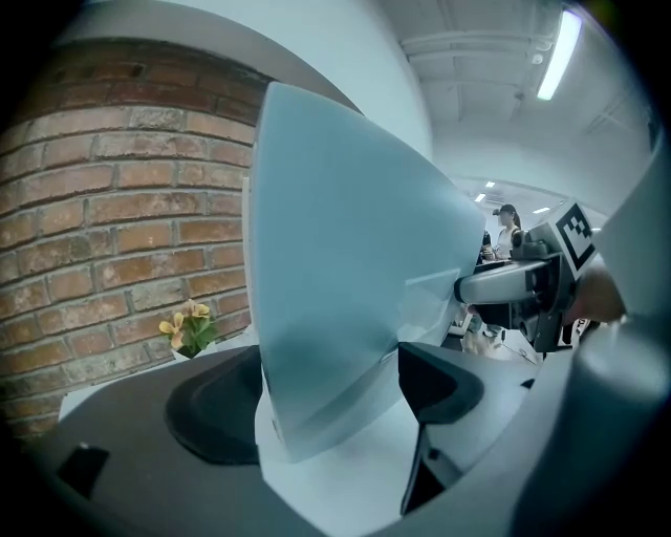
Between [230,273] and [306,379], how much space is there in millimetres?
360

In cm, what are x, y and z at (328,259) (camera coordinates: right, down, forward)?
(-0.1, -0.3, 5.1)

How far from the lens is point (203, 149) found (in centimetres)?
22.5

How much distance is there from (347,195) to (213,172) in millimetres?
374

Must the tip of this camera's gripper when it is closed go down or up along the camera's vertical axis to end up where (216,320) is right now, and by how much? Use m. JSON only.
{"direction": "down", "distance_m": 0.070}

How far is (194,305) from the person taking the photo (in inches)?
9.00

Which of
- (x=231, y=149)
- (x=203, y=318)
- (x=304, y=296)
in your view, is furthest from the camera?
(x=231, y=149)

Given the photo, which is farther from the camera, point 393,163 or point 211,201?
point 211,201

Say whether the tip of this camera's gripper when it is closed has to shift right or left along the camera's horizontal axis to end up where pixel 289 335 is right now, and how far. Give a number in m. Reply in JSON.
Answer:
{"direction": "left", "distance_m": 0.022}

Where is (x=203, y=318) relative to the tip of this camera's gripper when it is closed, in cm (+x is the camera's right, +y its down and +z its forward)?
(-23.9, 3.6, 12.8)

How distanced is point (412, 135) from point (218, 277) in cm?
136.7

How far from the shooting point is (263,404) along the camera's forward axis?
0.21 meters

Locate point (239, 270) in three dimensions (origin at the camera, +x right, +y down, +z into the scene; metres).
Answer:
(-0.222, 0.002, 0.356)

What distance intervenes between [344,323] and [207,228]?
0.36 m

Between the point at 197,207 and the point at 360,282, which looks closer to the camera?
the point at 360,282

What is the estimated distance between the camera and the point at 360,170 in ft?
0.15

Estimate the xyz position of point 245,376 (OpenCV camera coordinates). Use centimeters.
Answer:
(-3.8, 4.7, 5.8)

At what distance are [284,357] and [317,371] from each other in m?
0.02

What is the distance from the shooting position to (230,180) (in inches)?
11.43

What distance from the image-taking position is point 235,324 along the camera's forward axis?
0.37 meters

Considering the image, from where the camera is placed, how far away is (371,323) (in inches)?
2.83

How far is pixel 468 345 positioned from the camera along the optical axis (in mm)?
1313

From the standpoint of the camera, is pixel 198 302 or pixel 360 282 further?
pixel 198 302

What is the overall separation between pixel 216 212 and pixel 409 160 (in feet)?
1.21

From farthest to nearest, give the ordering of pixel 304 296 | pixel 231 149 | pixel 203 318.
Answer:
1. pixel 231 149
2. pixel 203 318
3. pixel 304 296

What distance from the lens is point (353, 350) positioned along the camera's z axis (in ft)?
0.23

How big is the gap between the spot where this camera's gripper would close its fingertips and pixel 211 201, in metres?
0.36
